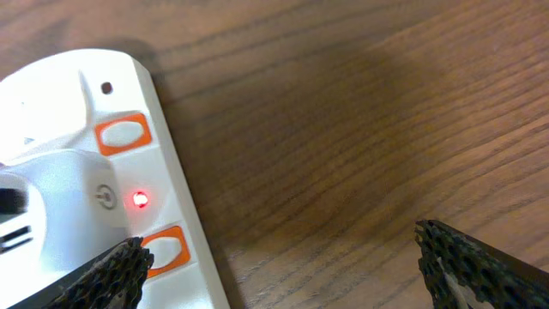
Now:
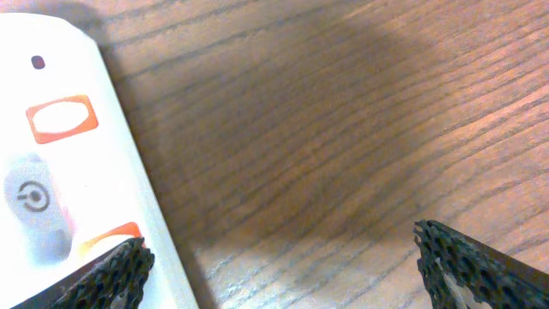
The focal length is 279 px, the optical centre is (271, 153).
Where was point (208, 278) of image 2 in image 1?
[240, 282]
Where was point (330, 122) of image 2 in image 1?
[353, 141]
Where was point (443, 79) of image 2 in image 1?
[456, 104]
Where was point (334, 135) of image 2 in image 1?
[357, 153]
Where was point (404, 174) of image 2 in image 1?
[422, 190]
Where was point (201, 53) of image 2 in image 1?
[238, 81]
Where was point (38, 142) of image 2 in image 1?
[103, 153]
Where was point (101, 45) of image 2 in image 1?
[153, 73]
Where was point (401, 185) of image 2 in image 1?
[419, 200]
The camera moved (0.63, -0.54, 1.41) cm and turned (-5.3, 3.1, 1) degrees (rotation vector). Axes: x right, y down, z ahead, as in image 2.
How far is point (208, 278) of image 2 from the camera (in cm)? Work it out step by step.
Match in image 1: (240, 282)
Lens distortion: small
With the camera's turn undone = (240, 282) rotated by (5.3, -3.1, -1) degrees = (228, 253)
Disparity in y = 253 - 278 = -25 px
Pixels from centre = 253 - 153 = 100 px
Depth = (focal length * move down - pixels from centre * move ahead) / disparity = (279 * (-0.54) - 100 * 1.41) / (-25) = (-150.66 - 141) / (-25) = -291.66 / (-25) = 11.7 cm
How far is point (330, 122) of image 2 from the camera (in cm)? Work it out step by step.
Match in image 1: (353, 141)
Lens distortion: small
With the camera's turn undone = (353, 141) rotated by (5.3, -3.1, -1) degrees = (337, 114)
Disparity in y = 114 - 122 = -8 px, too small to triangulate
Estimated depth ≈ 12.2 cm
